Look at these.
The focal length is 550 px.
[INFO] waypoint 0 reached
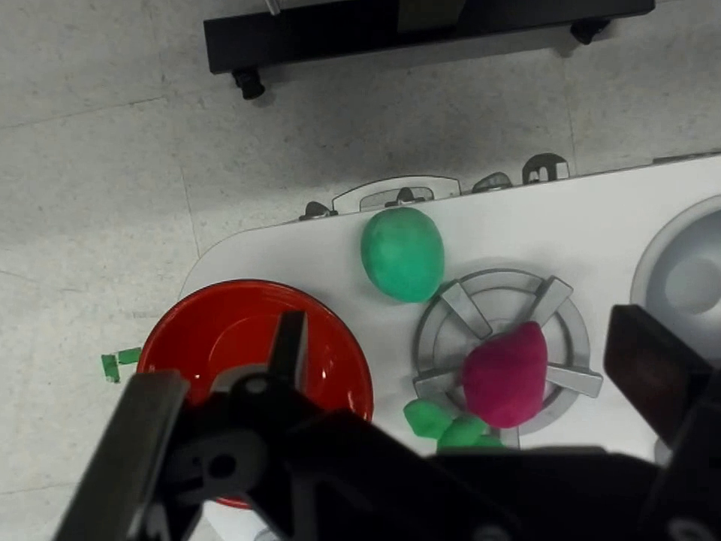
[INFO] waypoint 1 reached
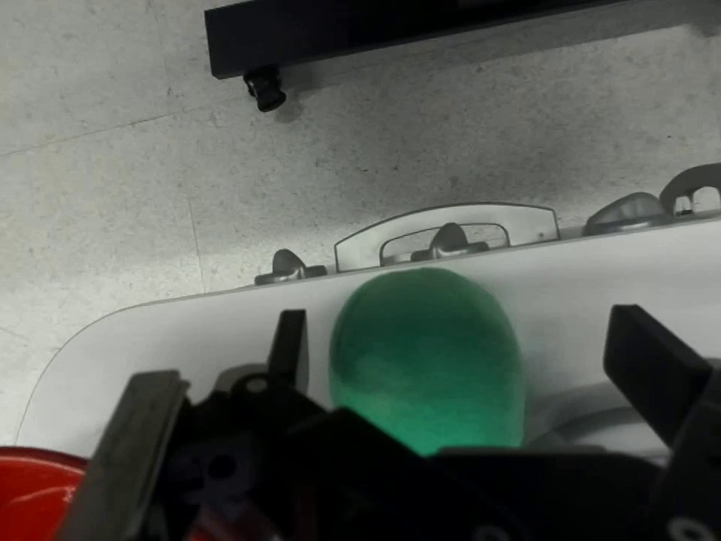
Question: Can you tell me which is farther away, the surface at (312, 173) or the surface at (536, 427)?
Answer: surface at (312, 173)

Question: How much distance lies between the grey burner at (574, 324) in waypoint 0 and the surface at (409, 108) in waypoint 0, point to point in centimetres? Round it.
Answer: 51

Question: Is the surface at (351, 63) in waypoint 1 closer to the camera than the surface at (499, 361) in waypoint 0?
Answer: No.

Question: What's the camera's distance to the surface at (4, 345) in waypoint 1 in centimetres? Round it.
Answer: 76

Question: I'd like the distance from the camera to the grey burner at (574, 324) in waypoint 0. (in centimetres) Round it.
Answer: 45

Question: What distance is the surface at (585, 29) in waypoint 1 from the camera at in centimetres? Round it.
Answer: 60

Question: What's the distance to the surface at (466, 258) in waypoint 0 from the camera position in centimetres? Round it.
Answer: 44

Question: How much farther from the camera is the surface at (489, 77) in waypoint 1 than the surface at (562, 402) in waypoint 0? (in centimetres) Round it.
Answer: 16

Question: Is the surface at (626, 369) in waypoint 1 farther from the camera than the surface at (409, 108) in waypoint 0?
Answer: No.

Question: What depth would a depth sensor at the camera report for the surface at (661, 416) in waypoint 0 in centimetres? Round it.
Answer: 13

